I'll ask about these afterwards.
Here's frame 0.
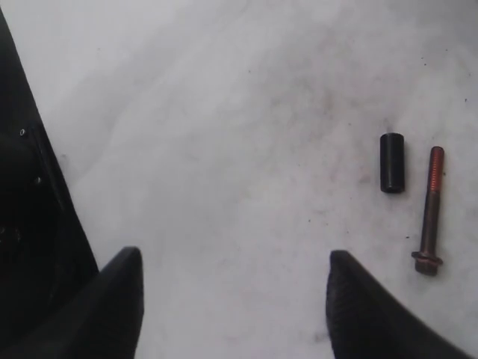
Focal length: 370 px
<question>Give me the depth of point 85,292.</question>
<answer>approx. 9.4 centimetres</answer>
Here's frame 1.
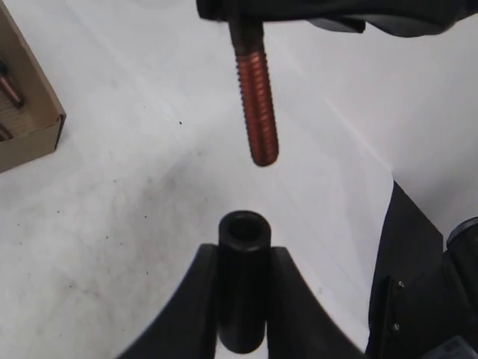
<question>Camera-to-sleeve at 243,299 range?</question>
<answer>approx. 10.4 centimetres</answer>
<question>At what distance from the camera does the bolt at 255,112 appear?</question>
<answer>approx. 9.1 centimetres</answer>
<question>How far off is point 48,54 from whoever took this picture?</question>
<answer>approx. 37.4 centimetres</answer>
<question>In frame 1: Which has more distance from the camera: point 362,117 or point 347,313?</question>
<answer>point 362,117</answer>
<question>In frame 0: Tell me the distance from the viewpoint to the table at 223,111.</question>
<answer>approx. 33.0 centimetres</answer>
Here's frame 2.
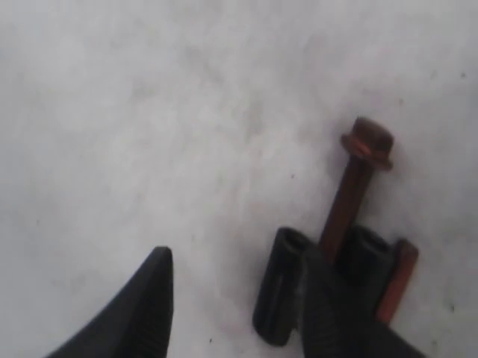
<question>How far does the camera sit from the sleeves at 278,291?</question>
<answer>approx. 14.6 centimetres</answer>
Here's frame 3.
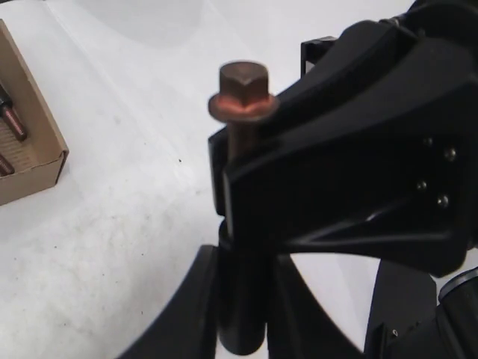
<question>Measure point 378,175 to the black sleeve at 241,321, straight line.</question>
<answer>approx. 5.6 centimetres</answer>
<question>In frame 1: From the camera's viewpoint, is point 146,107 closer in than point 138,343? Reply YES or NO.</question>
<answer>NO</answer>
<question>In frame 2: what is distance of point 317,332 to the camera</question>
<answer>approx. 10.1 centimetres</answer>
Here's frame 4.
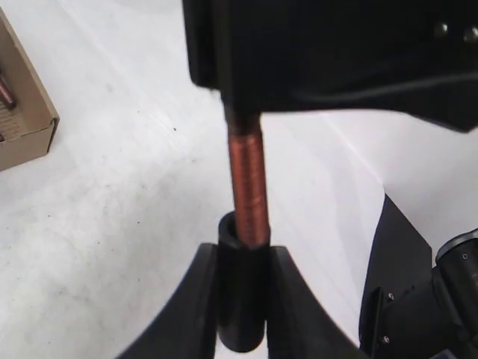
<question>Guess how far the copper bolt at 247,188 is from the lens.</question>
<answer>approx. 8.8 centimetres</answer>
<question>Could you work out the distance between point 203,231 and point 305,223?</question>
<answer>approx. 14.5 centimetres</answer>
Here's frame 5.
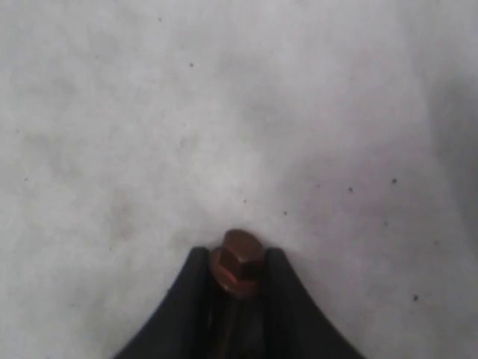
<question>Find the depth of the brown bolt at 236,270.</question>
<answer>approx. 10.4 centimetres</answer>
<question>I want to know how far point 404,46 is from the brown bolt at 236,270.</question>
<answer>approx. 7.7 centimetres</answer>
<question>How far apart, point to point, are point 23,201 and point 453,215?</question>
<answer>approx. 13.6 centimetres</answer>
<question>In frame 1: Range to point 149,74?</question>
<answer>approx. 43.2 centimetres</answer>
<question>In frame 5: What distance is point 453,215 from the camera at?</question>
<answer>approx. 11.3 centimetres</answer>
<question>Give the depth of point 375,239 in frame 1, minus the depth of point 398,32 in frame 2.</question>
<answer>35.3 centimetres</answer>
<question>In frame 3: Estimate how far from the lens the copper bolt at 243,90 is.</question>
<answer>approx. 8.6 centimetres</answer>
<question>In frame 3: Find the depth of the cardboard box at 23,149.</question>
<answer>approx. 31.2 centimetres</answer>
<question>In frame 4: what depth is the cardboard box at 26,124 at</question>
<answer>approx. 31.7 centimetres</answer>
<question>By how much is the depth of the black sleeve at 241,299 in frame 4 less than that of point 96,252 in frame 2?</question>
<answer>6.9 centimetres</answer>
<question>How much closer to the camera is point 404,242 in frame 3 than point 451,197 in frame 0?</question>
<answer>15.0 centimetres</answer>
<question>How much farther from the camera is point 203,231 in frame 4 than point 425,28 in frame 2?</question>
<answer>23.8 centimetres</answer>
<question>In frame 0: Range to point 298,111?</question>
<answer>approx. 30.4 centimetres</answer>
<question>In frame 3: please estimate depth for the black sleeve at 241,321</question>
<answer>approx. 10.7 centimetres</answer>
